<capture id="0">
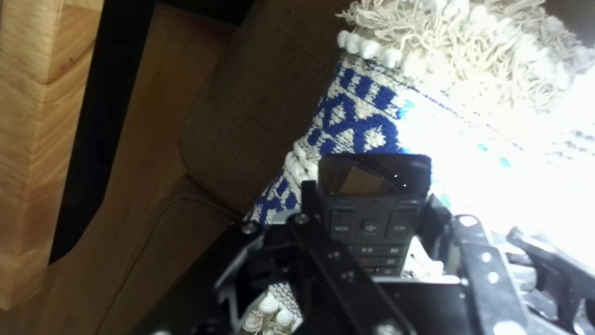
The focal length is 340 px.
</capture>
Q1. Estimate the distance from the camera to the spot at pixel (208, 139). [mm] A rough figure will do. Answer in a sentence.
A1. The camera depth at the spot at pixel (208, 139) is 479 millimeters.

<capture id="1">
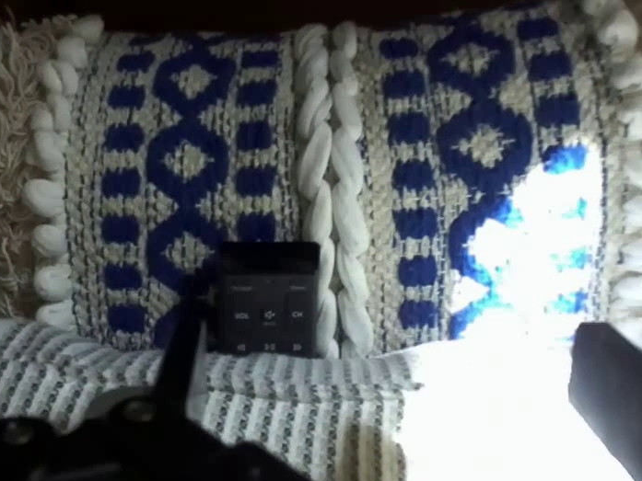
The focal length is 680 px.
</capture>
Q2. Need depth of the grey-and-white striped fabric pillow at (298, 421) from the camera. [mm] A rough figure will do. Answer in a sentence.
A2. Judging by eye, the grey-and-white striped fabric pillow at (298, 421) is 216 millimeters from the camera.

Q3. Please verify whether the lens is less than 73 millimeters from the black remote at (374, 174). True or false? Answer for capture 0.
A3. False.

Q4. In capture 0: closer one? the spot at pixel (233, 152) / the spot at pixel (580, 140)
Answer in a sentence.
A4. Between the spot at pixel (580, 140) and the spot at pixel (233, 152), the nearer to the camera turns out to be the spot at pixel (580, 140).

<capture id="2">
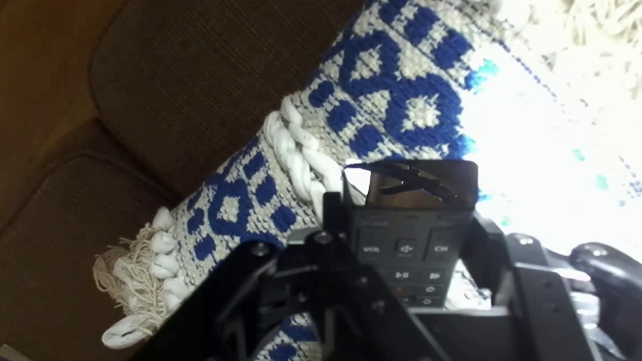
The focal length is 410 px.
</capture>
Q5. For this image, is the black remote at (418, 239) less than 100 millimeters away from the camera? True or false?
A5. False.

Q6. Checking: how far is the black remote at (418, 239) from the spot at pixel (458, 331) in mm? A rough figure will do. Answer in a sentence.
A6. The black remote at (418, 239) and the spot at pixel (458, 331) are 57 millimeters apart.

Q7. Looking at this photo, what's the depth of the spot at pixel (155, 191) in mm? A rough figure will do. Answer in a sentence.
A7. The range from the camera to the spot at pixel (155, 191) is 421 millimeters.

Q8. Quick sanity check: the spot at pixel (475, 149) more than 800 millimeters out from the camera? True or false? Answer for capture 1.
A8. False.

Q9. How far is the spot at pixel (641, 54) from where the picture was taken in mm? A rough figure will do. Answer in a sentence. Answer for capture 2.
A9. The range from the camera to the spot at pixel (641, 54) is 203 millimeters.

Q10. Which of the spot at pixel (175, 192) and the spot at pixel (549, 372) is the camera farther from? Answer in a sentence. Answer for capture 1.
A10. Of the spot at pixel (175, 192) and the spot at pixel (549, 372), the one sitting further away is the spot at pixel (175, 192).

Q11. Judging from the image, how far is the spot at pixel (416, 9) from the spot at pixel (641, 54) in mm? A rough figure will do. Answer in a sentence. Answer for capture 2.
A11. A straight line from the spot at pixel (416, 9) to the spot at pixel (641, 54) would be 113 millimeters long.

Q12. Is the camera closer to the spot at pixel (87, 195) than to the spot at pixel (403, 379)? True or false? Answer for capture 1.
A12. False.

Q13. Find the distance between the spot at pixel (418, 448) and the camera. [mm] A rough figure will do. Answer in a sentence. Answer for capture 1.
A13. The distance between the lens and the spot at pixel (418, 448) is 211 millimeters.

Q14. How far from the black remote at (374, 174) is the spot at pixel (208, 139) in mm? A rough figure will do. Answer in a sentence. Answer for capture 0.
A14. A straight line from the spot at pixel (208, 139) to the black remote at (374, 174) would be 379 millimeters long.

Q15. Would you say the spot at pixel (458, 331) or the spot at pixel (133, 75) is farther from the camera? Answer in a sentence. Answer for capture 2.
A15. Of the spot at pixel (458, 331) and the spot at pixel (133, 75), the one farther from the camera is the spot at pixel (133, 75).

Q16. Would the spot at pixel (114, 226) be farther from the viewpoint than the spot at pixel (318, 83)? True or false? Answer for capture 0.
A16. True.

